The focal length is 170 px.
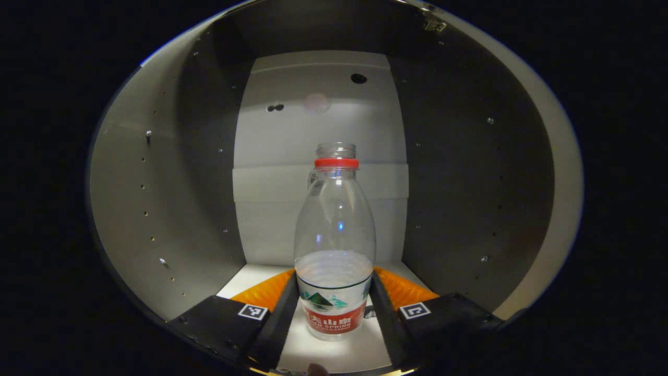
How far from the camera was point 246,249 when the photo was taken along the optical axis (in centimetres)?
30.8

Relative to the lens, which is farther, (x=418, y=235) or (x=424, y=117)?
(x=418, y=235)

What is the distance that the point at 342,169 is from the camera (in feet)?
0.36

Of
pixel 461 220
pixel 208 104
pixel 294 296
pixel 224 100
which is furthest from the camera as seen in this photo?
pixel 224 100

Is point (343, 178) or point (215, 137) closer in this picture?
point (343, 178)

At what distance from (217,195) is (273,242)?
149mm

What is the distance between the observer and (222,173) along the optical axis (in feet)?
0.84

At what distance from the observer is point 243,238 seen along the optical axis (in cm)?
30.5

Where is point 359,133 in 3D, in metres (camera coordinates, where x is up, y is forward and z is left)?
(0.122, 0.296, -0.050)

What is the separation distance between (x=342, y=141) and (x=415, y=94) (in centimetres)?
17.3

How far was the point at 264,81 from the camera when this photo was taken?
0.915 ft

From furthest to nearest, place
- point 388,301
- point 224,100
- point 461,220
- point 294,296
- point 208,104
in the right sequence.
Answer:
1. point 224,100
2. point 208,104
3. point 461,220
4. point 294,296
5. point 388,301

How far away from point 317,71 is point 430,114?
268mm

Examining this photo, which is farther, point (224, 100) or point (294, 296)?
point (224, 100)

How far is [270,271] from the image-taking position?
0.29 m

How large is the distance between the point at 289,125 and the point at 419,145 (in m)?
0.24

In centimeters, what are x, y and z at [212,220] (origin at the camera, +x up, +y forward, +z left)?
(-5.5, 22.1, 20.1)

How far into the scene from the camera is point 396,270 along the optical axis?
0.29 metres

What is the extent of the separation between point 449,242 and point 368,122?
27.1cm

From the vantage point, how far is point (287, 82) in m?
0.28

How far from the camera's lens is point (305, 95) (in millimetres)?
289

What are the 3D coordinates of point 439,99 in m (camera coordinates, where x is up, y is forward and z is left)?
(0.142, 0.160, -0.146)

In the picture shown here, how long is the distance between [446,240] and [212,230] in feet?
1.16
